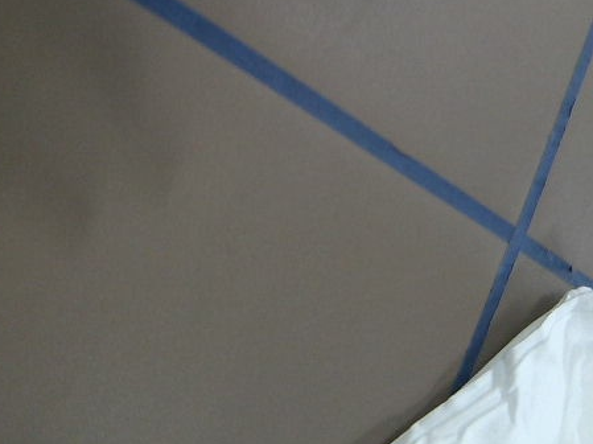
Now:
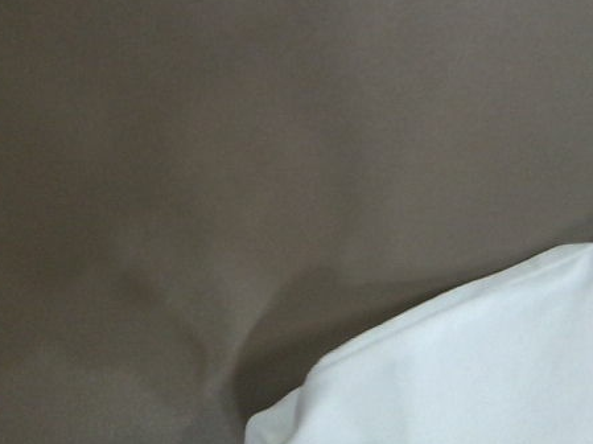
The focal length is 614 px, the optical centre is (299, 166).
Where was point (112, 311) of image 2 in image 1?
out of view
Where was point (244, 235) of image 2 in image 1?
out of view
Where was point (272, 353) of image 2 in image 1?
out of view
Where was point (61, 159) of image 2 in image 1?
out of view
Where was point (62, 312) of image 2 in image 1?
out of view
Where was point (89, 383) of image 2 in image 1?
out of view
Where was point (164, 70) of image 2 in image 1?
out of view
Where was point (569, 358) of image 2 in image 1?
out of view
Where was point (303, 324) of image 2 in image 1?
out of view
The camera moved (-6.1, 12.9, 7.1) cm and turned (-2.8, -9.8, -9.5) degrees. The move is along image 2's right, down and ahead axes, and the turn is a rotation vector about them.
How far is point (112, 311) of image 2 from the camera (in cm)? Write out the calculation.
Same point in image 1: out of view, so can't triangulate
Depth ≈ 16.0 cm
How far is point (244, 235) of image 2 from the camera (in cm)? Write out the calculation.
Same point in image 1: out of view, so can't triangulate
Depth ≈ 16.9 cm
